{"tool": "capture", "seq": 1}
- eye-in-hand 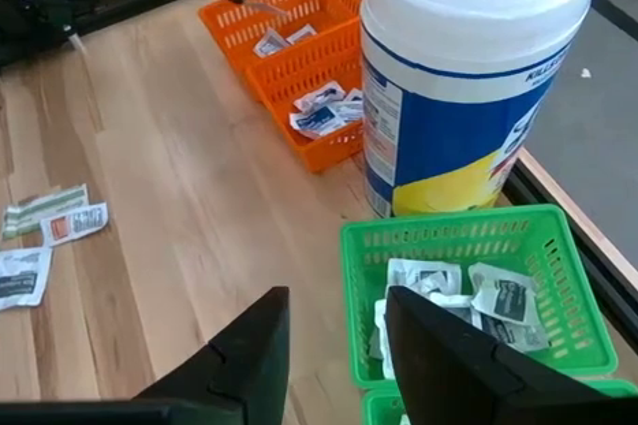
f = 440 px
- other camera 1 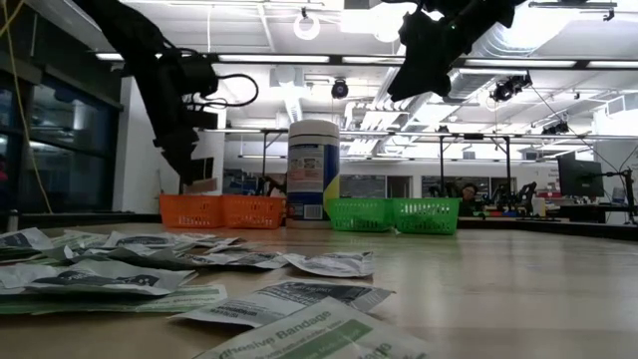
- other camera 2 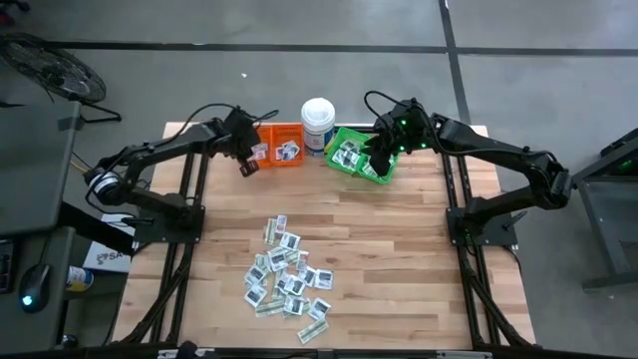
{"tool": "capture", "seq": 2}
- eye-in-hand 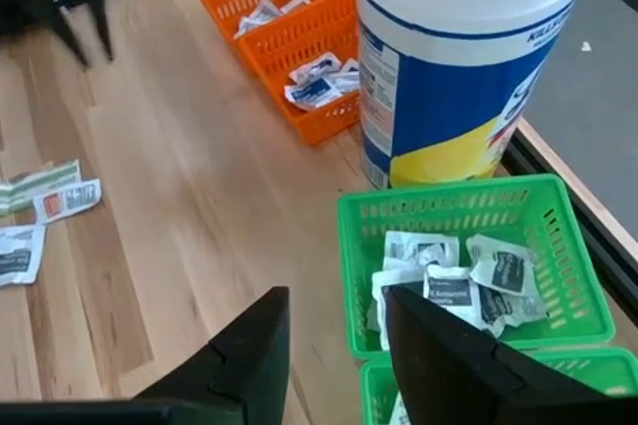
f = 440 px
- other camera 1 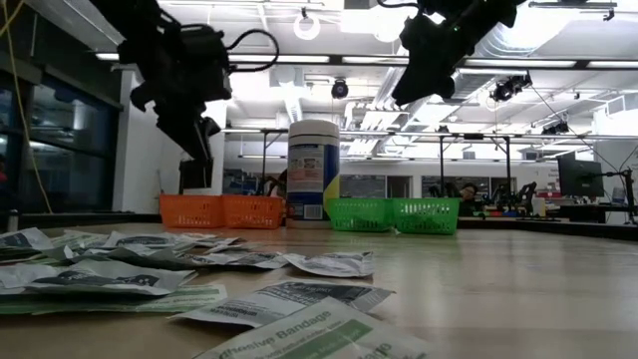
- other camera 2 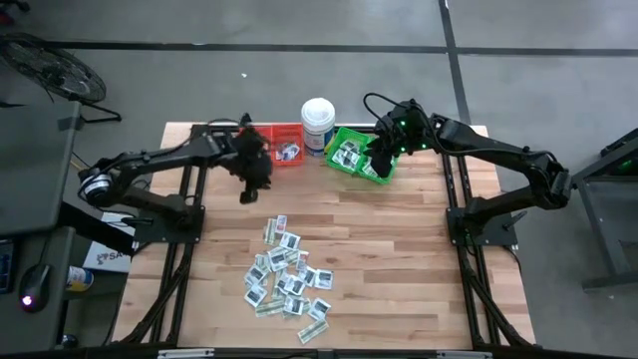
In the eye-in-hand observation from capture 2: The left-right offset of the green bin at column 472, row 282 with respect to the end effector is 10.8 centimetres to the right.
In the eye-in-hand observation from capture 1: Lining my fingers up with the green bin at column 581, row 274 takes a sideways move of 16.3 centimetres to the right.
